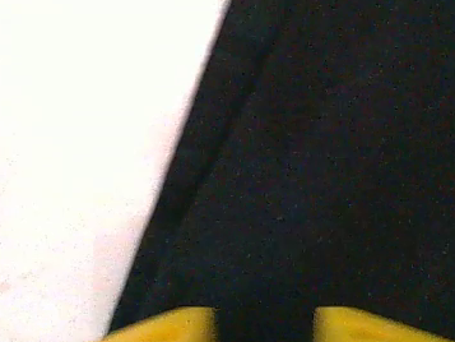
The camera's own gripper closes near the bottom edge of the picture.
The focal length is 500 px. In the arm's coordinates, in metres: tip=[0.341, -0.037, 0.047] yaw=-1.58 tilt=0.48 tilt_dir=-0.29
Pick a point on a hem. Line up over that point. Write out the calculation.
Hem: at (231, 83)
Going straight down, the gripper lands at: (250, 295)
Error right in the picture ~ -0.003 m
Error up in the picture ~ 0.050 m
Picture right, in the arm's axes = (cos(yaw), sin(yaw)) = (cos(-1.58), sin(-1.58)) = (-0.009, -1.000)
Picture up, in the arm's axes = (-sin(yaw), cos(yaw)) = (1.000, -0.009)
Move = error right * picture right + error up * picture up = -0.003 * (-0.009, -1.000) + 0.050 * (1.000, -0.009) = (0.050, 0.003) m
New position = tip + move = (0.341, -0.037) + (0.050, 0.003) = (0.391, -0.034) m
Distance to move = sqrt(0.050**2 + 0.003**2) = 0.050 m
Lined up to begin with (within 0.02 m)? 0.050 >= 0.02, so no
